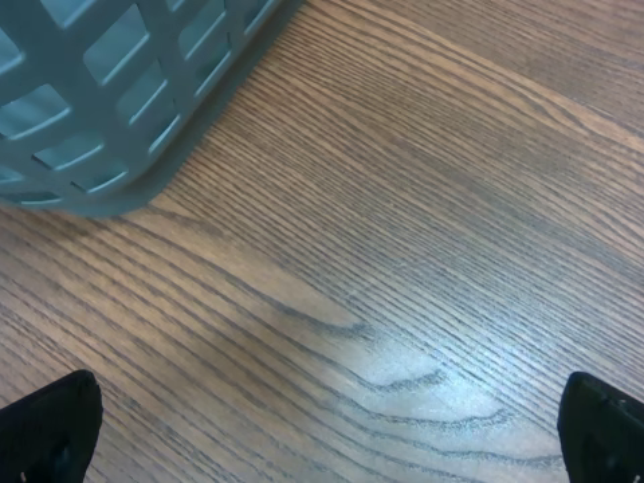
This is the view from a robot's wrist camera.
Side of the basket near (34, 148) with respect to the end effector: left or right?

left

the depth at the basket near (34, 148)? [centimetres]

12.3

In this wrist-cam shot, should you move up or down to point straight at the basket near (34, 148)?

up

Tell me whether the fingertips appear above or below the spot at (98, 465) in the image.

above

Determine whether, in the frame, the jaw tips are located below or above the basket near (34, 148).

below

